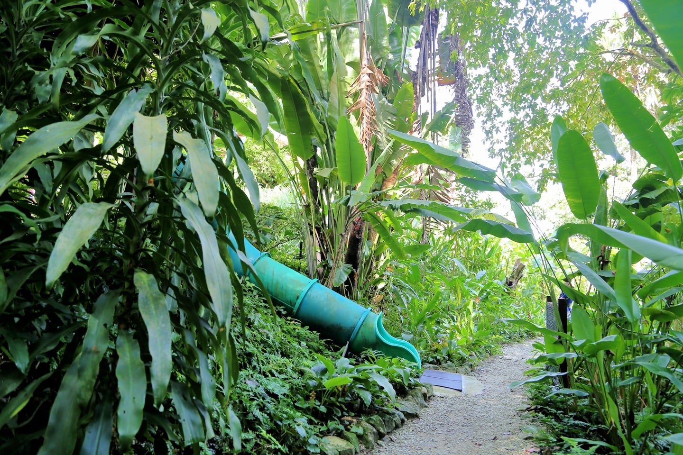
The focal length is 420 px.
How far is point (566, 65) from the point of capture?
551cm

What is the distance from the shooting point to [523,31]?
5.45m

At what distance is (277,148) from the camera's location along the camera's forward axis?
3852 millimetres

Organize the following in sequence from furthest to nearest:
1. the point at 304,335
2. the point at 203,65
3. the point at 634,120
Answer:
the point at 304,335
the point at 634,120
the point at 203,65

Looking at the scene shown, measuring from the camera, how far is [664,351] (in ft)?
5.74

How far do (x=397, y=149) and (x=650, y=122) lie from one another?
2.45m

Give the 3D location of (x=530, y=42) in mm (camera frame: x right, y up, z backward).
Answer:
(2441, 2392, -5480)

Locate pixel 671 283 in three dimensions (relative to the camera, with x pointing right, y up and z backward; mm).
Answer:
(1343, -228, -1721)

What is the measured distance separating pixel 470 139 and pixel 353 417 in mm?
8299

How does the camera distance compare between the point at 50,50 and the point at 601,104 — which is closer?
the point at 50,50

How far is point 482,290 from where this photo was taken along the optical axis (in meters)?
5.72

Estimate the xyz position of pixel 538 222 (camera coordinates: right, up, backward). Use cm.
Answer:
(120, 3, -259)

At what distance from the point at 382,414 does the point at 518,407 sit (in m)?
1.09

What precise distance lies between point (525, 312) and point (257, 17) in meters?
7.27

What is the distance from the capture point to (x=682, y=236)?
186 centimetres

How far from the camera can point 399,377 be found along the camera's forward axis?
2979 mm

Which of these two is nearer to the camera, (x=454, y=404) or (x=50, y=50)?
(x=50, y=50)

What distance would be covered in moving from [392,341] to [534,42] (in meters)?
4.42

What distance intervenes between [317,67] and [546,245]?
2644 millimetres

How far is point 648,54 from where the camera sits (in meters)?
5.62

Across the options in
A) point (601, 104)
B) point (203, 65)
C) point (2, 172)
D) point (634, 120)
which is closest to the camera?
point (2, 172)

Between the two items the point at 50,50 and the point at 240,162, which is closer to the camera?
the point at 240,162

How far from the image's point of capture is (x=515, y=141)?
6531mm
